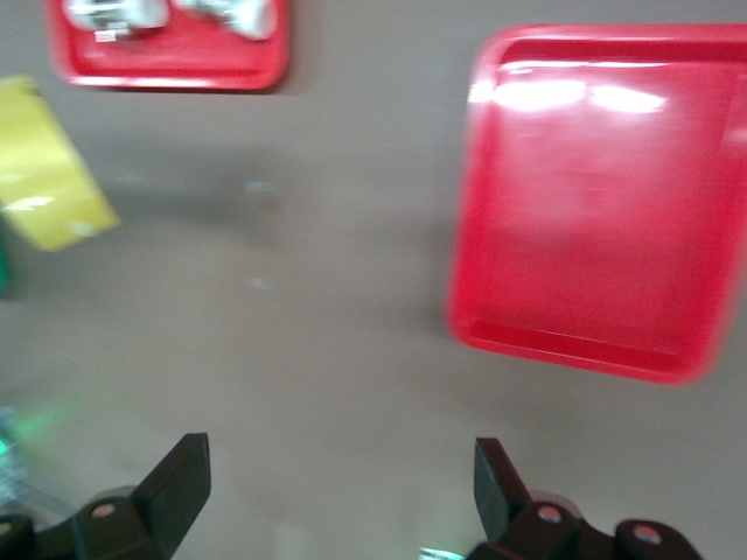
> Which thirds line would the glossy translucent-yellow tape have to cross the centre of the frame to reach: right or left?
right
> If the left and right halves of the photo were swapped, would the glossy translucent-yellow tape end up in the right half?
yes
